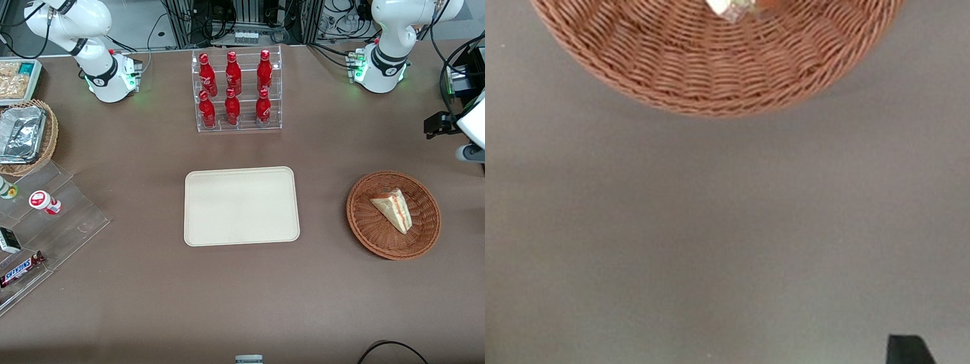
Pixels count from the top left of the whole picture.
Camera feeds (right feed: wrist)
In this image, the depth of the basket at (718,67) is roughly 54.7 cm.
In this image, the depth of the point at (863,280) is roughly 65.8 cm.
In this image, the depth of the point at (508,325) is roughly 70.4 cm.
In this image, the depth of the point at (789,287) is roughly 66.5 cm.
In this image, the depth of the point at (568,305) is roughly 68.9 cm.
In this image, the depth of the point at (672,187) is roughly 62.5 cm.
